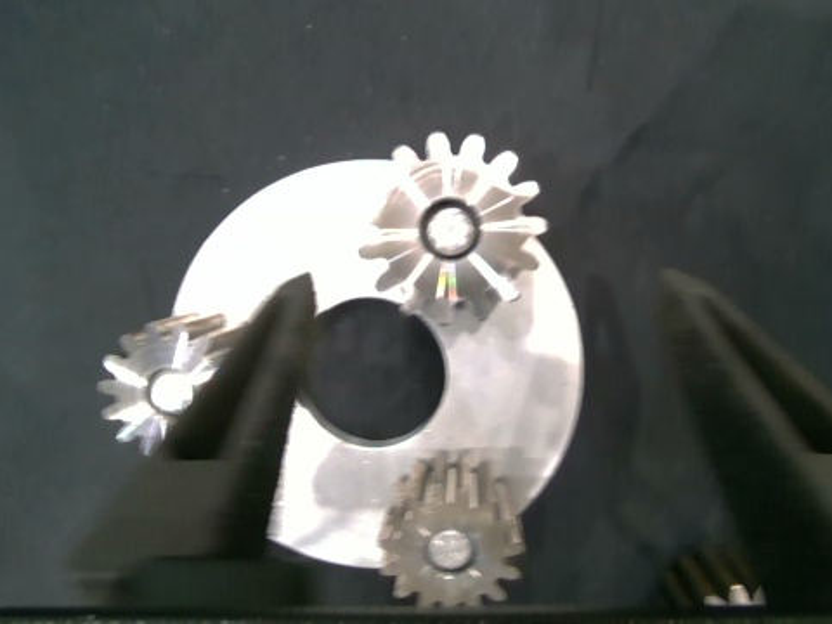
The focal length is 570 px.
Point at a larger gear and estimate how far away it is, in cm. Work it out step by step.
Position in the image: (451, 552)
Opposite edges: (380, 530), (520, 530)
Apparent size = 520 - 380 = 140 px
Real size ~ 3.9 cm
Distance = focal length * real size / apparent size = 570 * 3.9 / 140 = 15.9 cm
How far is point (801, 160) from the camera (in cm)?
17.5
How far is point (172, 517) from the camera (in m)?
0.07
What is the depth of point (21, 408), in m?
0.20
